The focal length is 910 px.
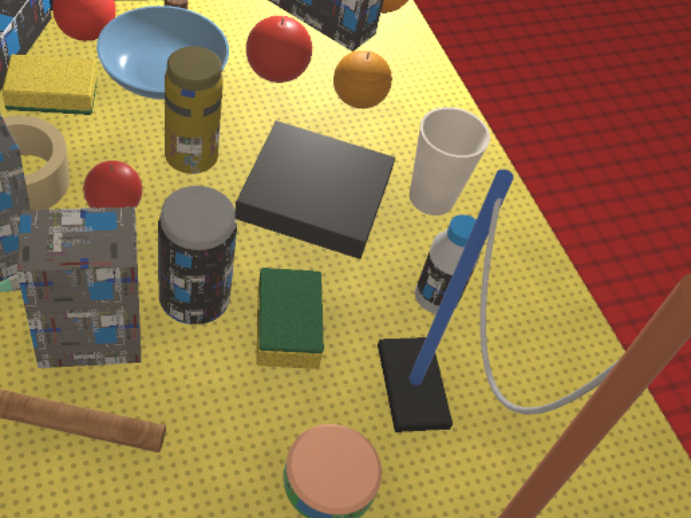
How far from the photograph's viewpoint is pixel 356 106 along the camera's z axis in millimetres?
1108

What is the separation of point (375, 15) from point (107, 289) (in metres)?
0.595

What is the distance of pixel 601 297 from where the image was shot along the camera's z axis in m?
2.144

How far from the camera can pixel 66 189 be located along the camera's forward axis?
978 millimetres

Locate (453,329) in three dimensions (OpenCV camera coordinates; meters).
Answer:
(0.111, 0.073, 0.950)

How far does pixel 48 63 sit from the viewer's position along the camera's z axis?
3.454 feet

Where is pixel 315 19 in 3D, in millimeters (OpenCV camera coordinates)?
(-40, -316, 1200)

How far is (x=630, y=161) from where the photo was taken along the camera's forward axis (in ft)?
8.005

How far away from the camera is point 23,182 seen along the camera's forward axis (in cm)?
81.1

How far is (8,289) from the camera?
0.883 metres

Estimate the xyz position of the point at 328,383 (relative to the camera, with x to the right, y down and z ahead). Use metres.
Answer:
(-0.017, 0.121, 0.888)

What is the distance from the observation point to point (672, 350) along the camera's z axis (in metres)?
0.460

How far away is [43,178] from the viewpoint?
0.925m
